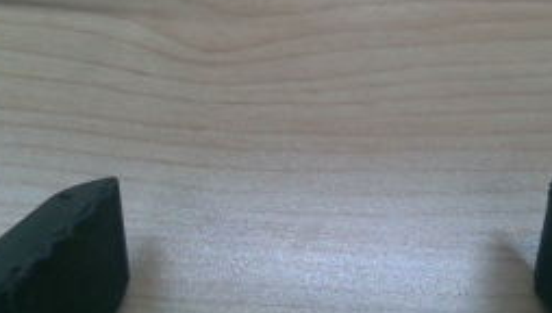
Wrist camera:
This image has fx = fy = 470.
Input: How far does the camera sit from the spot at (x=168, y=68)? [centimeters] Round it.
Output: The spot at (x=168, y=68) sits about 13 cm away.
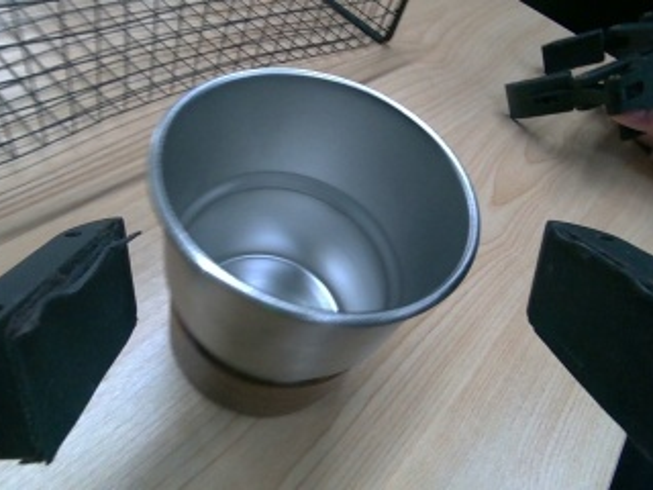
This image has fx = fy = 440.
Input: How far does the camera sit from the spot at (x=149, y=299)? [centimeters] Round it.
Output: The spot at (x=149, y=299) sits about 16 cm away.
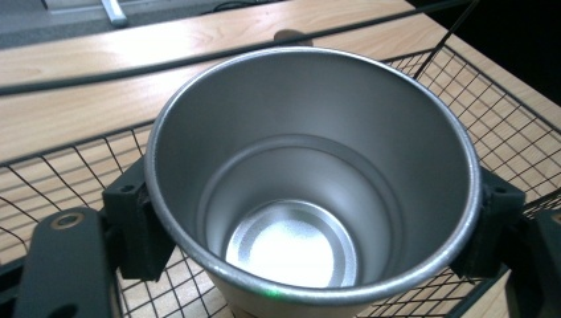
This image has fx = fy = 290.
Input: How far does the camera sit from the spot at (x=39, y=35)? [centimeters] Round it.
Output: The spot at (x=39, y=35) sits about 126 cm away.
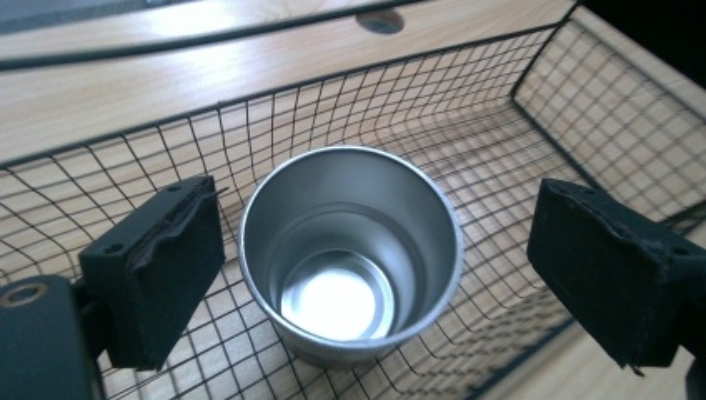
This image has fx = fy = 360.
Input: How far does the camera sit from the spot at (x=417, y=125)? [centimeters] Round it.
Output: The spot at (x=417, y=125) sits about 28 cm away.
